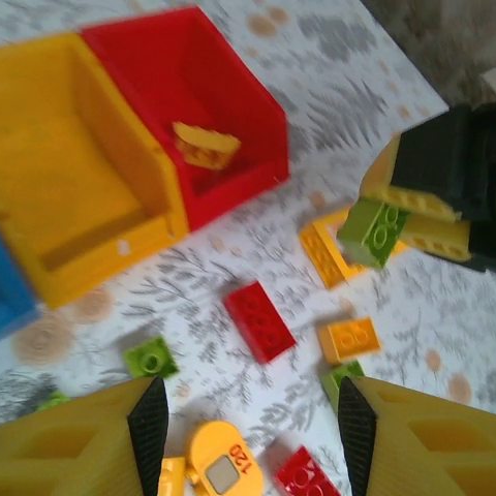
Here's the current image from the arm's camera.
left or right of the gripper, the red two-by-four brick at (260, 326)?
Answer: Right for the red two-by-four brick at (260, 326).
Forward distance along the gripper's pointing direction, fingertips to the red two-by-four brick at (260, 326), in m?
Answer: 0.203 m along the approach axis.
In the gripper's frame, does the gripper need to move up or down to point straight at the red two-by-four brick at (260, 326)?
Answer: Shift down.
